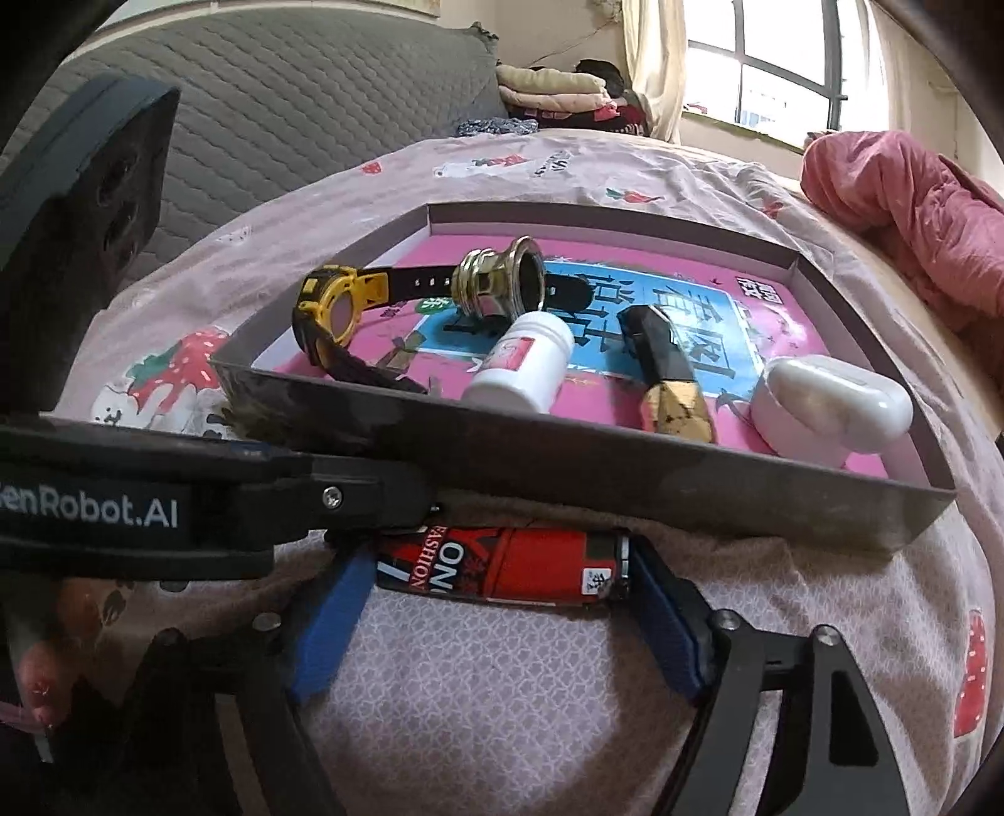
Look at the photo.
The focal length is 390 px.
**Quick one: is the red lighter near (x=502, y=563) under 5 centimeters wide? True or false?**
true

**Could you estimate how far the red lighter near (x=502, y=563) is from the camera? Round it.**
approx. 4 inches

